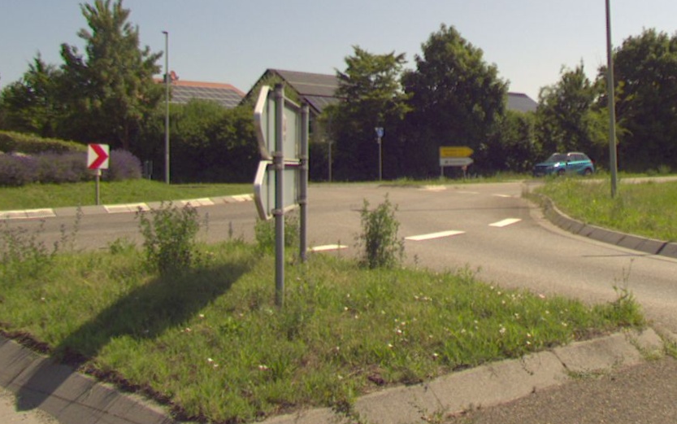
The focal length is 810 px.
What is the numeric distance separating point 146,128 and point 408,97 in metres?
15.9

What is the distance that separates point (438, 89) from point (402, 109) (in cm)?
335

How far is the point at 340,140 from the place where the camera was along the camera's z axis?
167ft

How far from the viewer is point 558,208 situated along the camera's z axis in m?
17.1

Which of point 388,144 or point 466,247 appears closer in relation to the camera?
point 466,247

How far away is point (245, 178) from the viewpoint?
48647 mm

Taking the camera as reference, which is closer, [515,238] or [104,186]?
[515,238]

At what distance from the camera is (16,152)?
22.3 metres

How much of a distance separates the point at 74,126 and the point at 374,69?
18.0 metres

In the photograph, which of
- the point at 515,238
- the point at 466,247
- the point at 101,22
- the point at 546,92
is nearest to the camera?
the point at 466,247

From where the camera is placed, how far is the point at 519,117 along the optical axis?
170 feet

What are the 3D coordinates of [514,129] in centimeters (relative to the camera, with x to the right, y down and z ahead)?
(1108, -498, 5012)

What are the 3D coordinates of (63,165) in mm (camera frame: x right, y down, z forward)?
(-6481, -1115, 19991)

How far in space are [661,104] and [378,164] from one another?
80.0ft

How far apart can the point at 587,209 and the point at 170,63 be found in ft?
100

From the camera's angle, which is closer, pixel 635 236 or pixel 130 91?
pixel 635 236

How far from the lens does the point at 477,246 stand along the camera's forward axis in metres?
11.5

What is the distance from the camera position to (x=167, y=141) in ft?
162

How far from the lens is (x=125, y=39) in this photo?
4802cm

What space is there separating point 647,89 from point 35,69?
42.9 m

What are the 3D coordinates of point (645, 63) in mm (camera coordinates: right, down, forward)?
(22894, -10679, 57818)

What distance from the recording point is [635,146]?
189 feet

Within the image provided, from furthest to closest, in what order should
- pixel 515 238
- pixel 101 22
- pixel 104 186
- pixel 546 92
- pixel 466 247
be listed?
1. pixel 546 92
2. pixel 101 22
3. pixel 104 186
4. pixel 515 238
5. pixel 466 247
